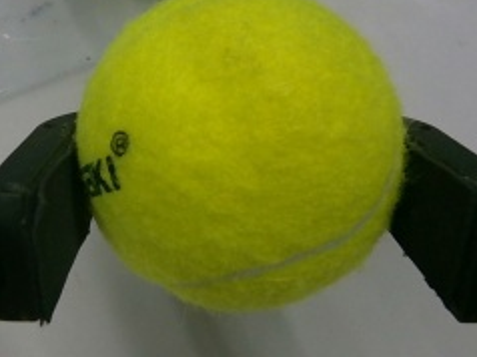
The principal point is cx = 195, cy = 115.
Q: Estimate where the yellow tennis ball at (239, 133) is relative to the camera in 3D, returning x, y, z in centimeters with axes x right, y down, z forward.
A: (0.7, 0.3, 6.6)
